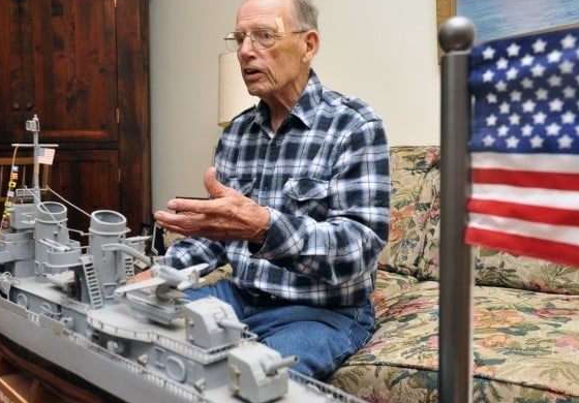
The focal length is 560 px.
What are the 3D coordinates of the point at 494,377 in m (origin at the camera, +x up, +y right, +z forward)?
(-0.37, 0.43, 1.15)

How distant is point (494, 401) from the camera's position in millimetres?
1128

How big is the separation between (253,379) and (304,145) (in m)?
0.74

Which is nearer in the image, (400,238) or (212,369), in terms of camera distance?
(212,369)

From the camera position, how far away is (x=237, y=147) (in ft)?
5.28

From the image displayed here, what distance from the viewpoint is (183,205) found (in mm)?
971

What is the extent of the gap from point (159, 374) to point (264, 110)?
86cm

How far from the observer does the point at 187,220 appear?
99 cm

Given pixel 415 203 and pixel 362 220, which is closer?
pixel 362 220

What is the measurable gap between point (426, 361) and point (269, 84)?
2.56 ft

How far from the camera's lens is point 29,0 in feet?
11.2

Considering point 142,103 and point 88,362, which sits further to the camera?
point 142,103

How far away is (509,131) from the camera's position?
0.69m

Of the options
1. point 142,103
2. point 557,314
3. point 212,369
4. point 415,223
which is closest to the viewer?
point 212,369

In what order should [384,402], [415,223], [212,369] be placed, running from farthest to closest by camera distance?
[415,223]
[384,402]
[212,369]

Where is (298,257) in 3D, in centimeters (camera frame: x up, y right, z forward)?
(-11, 2, 109)

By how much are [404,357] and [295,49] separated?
818mm

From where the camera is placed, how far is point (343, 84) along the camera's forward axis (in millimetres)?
3092

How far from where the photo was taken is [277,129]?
4.82 feet

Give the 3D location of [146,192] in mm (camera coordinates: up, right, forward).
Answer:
(58, -955, 3750)

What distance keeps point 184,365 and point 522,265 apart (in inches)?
55.1

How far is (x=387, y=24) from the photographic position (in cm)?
290

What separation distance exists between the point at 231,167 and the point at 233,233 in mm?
625
